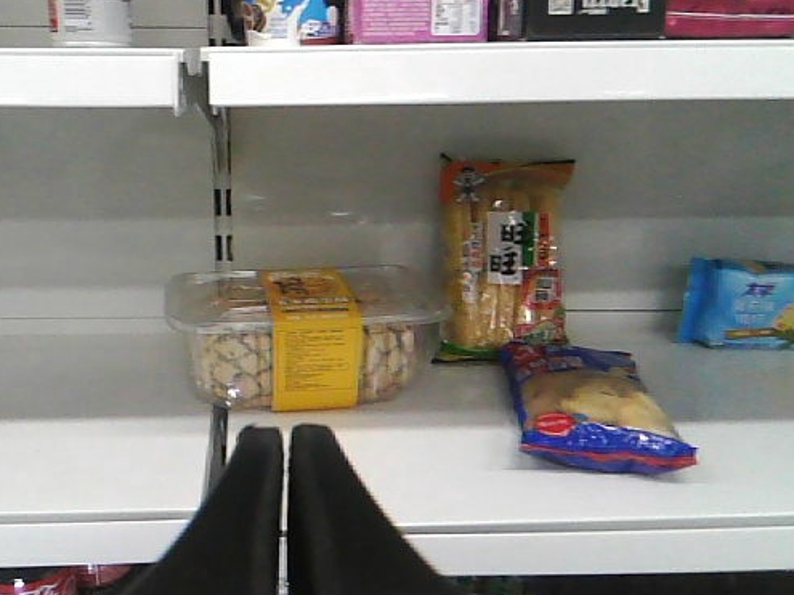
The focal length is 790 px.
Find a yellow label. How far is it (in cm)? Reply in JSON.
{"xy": [313, 310], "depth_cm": 63.9}
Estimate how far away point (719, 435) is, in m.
0.63
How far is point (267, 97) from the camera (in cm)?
42.4
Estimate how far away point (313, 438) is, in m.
0.11
